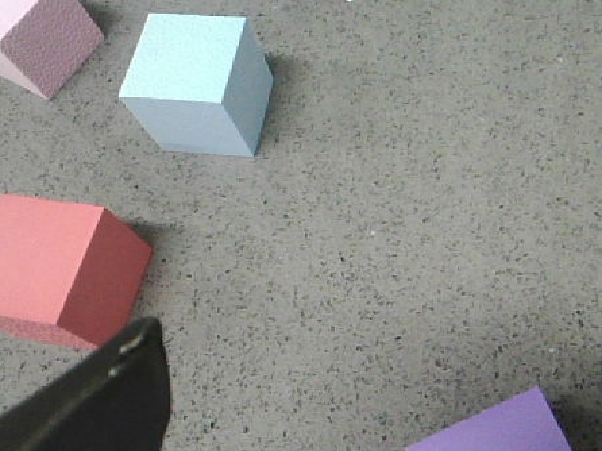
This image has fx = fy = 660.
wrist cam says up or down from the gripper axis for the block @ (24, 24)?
up
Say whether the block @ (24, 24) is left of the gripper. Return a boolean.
true
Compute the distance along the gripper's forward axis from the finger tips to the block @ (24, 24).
0.313 metres
